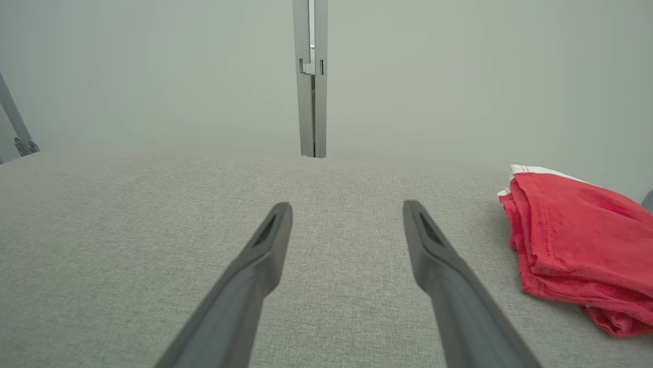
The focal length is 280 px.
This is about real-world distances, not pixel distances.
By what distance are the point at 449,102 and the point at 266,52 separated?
1.571 feet

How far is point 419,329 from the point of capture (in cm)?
21.2

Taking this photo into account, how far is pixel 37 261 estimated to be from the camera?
0.891 ft

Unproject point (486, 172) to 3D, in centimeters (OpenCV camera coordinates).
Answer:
(26.7, -1.9, 45.6)

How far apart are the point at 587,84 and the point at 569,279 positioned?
25.65 inches

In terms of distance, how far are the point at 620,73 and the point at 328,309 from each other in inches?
33.41

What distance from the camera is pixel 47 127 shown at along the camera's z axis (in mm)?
953

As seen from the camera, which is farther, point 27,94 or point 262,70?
point 27,94

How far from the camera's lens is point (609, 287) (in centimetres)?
20.5

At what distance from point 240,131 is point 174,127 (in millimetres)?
214

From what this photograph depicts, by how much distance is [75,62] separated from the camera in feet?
2.69

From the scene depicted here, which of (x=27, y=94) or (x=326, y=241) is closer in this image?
(x=326, y=241)

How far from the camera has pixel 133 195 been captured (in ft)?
1.21

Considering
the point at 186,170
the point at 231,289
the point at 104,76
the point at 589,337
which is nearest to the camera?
the point at 231,289

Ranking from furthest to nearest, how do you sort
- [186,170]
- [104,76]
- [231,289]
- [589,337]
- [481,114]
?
1. [104,76]
2. [481,114]
3. [186,170]
4. [589,337]
5. [231,289]

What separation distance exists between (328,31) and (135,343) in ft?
2.25

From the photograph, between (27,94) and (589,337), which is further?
(27,94)

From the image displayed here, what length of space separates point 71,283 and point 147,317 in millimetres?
94

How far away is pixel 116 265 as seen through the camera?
26.6 cm

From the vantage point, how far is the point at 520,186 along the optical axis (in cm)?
29.5

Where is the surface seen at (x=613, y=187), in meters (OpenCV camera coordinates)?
(0.790, 0.010, 0.716)

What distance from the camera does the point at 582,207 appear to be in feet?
0.82

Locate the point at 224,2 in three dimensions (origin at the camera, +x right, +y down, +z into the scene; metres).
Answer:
(-0.243, -0.434, 0.672)
